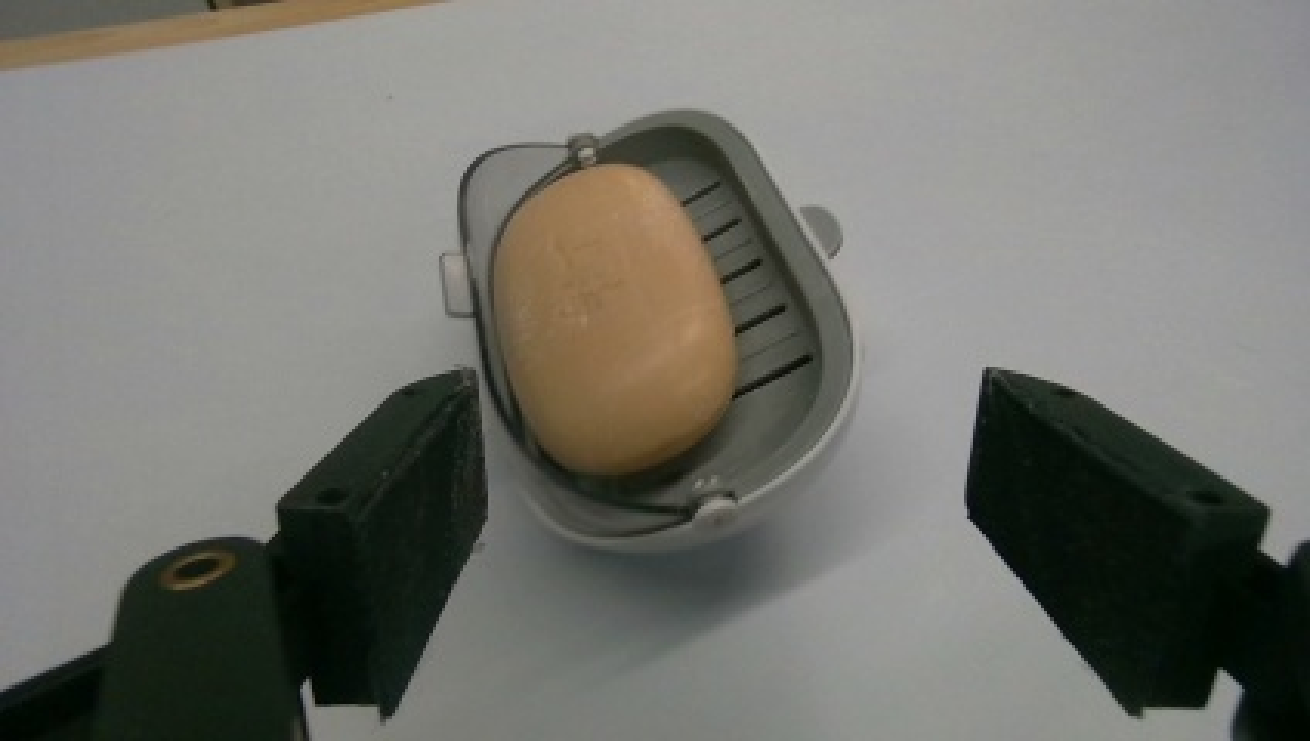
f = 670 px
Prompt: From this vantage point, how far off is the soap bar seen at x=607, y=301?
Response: 15.7 centimeters

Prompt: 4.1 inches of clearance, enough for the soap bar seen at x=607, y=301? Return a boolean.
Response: true

